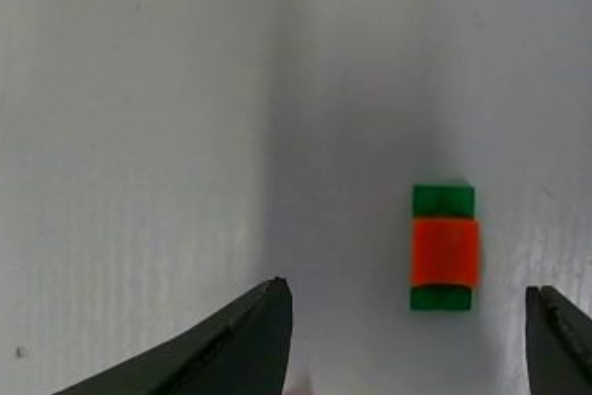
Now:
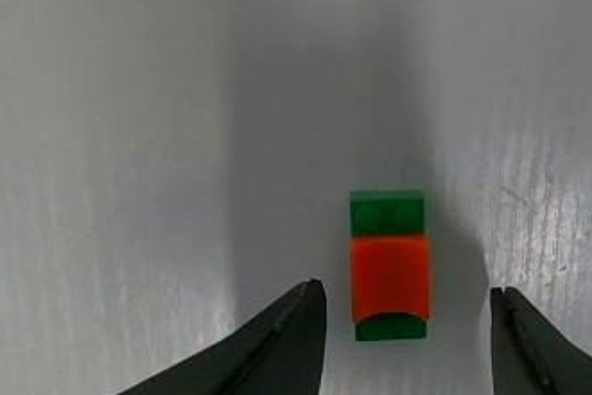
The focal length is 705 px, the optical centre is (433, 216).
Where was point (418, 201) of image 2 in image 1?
[470, 190]
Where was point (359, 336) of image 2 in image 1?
[413, 304]
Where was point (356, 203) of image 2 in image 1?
[418, 187]
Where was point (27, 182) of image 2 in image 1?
[147, 159]
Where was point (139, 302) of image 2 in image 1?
[226, 268]
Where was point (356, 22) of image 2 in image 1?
[426, 43]
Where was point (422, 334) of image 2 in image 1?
[467, 308]
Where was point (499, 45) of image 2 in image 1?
[542, 68]
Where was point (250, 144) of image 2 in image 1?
[332, 138]
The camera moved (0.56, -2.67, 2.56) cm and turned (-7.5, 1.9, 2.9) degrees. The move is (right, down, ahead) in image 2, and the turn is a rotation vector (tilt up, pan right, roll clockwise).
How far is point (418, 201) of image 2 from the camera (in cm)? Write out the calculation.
In image 1: (470, 190)
Lens distortion: small
With the camera's turn undone = (470, 190) rotated by (7.5, -1.9, -2.9) degrees = (443, 95)
Disparity in y = 95 - 201 = -106 px
Pixels from centre = 95 - 216 = -121 px
Depth = (focal length * move down - pixels from centre * move ahead) / disparity = (705 * (-2.67) - (-121) * 2.56) / (-106) = (-1882.35 - (-309.76)) / (-106) = -1572.59 / (-106) = 14.8 cm
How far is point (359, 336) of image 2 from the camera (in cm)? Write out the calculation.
In image 1: (413, 304)
Lens distortion: small
With the camera's turn undone = (413, 304) rotated by (7.5, -1.9, -2.9) degrees = (392, 213)
Disparity in y = 213 - 336 = -123 px
Pixels from centre = 213 - 216 = -3 px
Depth = (focal length * move down - pixels from centre * move ahead) / disparity = (705 * (-2.67) - (-3) * 2.56) / (-123) = (-1882.35 - (-7.68)) / (-123) = -1874.67 / (-123) = 15.2 cm
